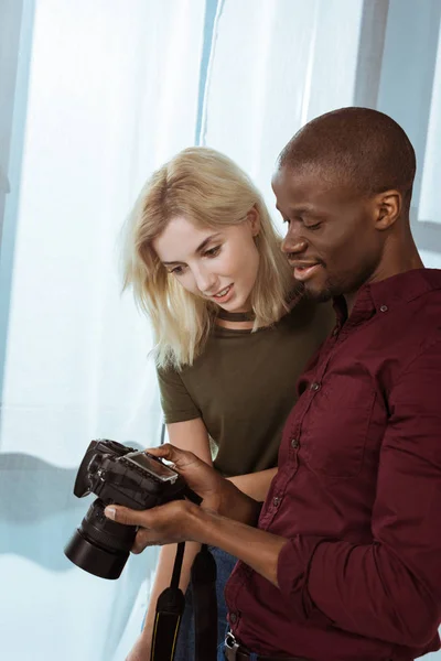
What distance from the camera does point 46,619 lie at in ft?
6.21

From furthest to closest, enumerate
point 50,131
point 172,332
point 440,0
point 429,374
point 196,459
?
point 440,0
point 50,131
point 172,332
point 196,459
point 429,374

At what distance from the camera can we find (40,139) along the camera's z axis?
69.3 inches

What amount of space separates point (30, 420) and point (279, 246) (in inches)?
28.5

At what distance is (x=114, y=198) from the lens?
183 cm

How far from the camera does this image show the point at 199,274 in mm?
1340

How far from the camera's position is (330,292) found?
985mm

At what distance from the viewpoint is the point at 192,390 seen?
1.42 m

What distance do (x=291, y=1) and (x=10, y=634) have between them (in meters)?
1.58

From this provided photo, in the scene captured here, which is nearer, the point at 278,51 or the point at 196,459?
the point at 196,459

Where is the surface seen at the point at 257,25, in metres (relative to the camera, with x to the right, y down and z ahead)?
(0.08, -0.69, 1.90)

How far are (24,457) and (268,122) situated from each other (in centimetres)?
93

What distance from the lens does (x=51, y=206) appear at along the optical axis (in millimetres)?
1792

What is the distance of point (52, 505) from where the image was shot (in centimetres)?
185

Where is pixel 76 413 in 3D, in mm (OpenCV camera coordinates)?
(-320, 185, 1854)

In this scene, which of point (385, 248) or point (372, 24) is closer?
point (385, 248)

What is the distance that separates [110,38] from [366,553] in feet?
4.31

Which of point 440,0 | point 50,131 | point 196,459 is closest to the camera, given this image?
point 196,459

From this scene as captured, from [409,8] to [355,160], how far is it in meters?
1.35

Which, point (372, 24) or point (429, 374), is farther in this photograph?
point (372, 24)

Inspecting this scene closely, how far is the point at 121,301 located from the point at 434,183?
2.89 ft

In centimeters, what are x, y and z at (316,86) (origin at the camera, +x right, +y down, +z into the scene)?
(23, -58, 198)

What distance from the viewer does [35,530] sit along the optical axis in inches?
72.7
